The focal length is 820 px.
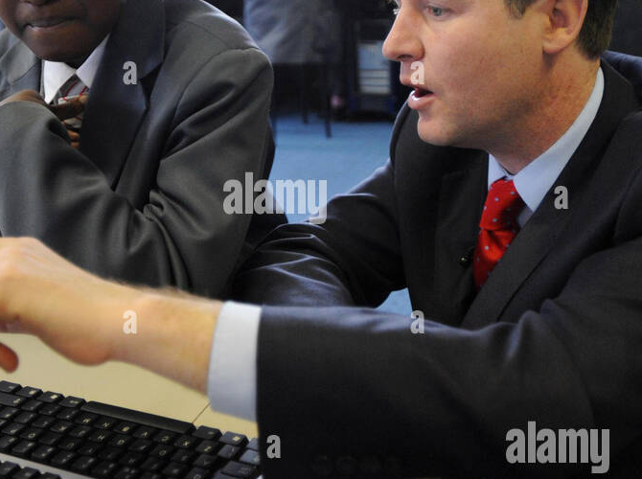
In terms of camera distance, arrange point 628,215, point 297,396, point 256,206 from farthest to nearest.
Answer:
point 256,206 → point 628,215 → point 297,396

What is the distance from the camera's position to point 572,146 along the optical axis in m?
1.05

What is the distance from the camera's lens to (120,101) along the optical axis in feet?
4.06

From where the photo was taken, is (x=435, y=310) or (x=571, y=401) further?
(x=435, y=310)

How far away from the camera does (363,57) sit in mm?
5248

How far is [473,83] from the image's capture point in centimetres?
100

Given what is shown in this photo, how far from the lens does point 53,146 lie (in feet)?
3.42

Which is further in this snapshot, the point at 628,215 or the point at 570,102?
the point at 570,102

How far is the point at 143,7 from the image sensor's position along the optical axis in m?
1.26

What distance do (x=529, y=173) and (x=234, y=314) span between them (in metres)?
0.54

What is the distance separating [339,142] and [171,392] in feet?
13.7

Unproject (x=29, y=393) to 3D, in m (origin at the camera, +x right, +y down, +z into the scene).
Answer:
(-0.30, 0.16, 0.82)

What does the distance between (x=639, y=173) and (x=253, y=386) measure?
1.56ft

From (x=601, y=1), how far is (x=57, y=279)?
0.76 metres

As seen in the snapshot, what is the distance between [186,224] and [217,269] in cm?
8

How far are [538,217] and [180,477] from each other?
1.72 ft

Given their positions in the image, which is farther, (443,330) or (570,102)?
(570,102)

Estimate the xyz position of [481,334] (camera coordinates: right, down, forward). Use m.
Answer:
(0.14, 0.09, 0.75)

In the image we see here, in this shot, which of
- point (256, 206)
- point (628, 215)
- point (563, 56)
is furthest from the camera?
point (256, 206)

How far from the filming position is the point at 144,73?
4.06ft

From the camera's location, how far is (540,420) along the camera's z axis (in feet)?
2.34

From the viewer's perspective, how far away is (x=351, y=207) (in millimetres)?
1294

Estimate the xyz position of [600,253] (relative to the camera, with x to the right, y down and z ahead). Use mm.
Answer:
(289, 15, 865)
